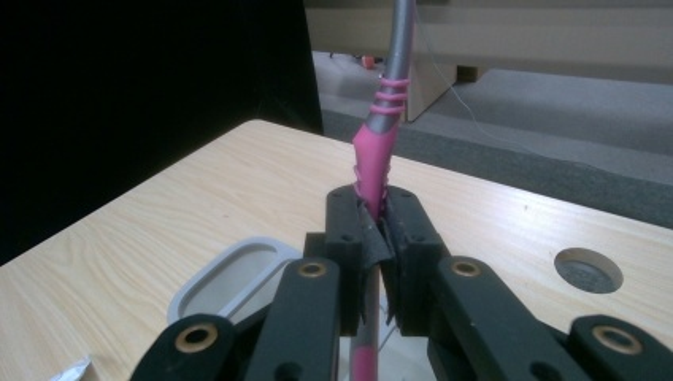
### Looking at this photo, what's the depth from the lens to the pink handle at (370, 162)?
9.0 cm.

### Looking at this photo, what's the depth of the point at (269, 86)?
116.5 cm.

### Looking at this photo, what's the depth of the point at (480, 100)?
178.1 cm.

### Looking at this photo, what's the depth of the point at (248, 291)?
19.4 cm.

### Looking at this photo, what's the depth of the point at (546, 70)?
122.7 cm.

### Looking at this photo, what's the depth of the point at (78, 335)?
32.1 cm.

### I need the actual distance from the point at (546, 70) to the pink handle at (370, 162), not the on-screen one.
Just about 142.4 cm.

